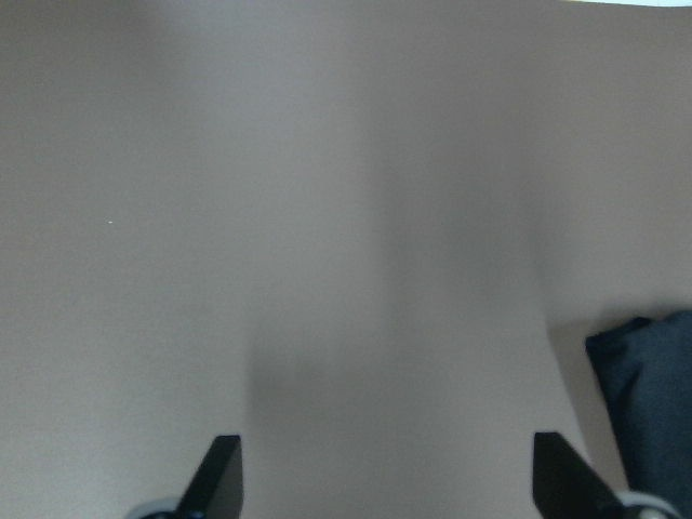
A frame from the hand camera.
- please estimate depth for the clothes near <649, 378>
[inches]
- 10.3 inches
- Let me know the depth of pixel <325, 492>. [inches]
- 8.8 inches
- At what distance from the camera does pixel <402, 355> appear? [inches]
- 9.8 inches
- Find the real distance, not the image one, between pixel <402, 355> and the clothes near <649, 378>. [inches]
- 5.2 inches
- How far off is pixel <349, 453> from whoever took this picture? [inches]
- 9.1 inches
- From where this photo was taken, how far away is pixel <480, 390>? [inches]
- 9.8 inches
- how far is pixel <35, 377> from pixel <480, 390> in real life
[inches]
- 8.1 inches
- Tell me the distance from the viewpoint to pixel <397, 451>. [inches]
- 9.2 inches
